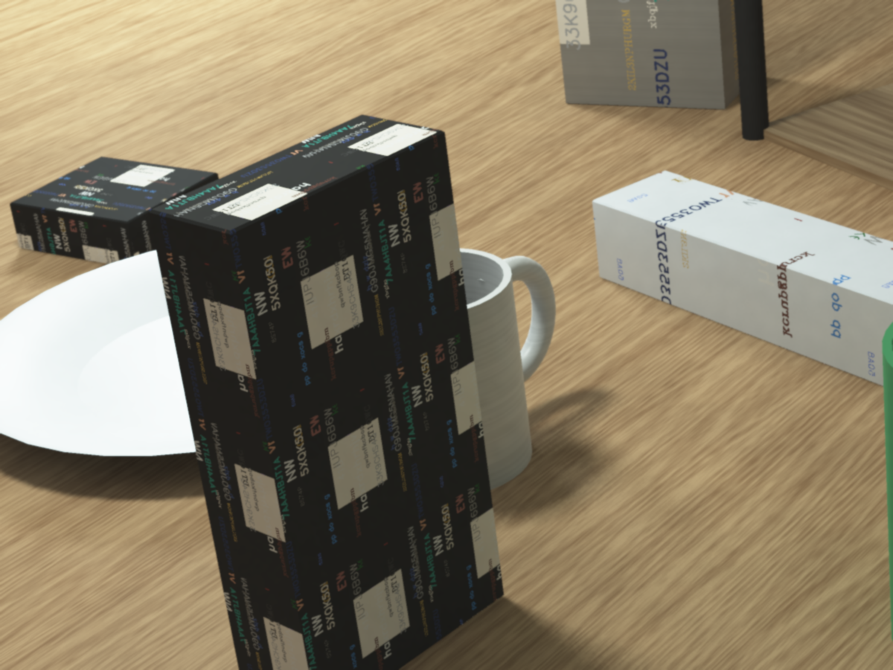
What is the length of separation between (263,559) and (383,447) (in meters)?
0.053

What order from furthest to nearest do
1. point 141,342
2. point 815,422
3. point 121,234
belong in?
1. point 121,234
2. point 141,342
3. point 815,422

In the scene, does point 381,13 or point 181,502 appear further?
point 381,13

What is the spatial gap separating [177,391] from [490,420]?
0.585ft

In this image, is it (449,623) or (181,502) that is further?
(181,502)

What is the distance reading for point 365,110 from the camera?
4.022ft

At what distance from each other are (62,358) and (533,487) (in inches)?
10.25

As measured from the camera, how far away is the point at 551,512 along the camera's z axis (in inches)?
30.21

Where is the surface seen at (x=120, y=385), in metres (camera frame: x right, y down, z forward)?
(-0.147, 0.023, 0.906)

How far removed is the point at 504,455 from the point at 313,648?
0.530 ft

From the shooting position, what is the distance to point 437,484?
67.8 centimetres

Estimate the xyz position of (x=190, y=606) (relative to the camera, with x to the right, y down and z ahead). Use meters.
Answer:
(-0.094, 0.099, 0.738)

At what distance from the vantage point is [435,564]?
27.03 inches

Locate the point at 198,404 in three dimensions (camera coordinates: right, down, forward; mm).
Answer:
(-78, 22, 634)

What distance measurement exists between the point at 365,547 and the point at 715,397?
0.229 m

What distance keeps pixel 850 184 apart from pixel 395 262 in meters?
0.449

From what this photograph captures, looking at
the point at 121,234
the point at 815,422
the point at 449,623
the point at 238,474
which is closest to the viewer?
the point at 238,474

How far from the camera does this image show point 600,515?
761 mm

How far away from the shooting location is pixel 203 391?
0.629m

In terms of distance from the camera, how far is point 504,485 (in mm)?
790

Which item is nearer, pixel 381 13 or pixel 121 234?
pixel 121 234

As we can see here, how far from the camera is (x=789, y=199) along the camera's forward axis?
3.340ft

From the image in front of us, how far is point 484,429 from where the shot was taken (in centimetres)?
77.8
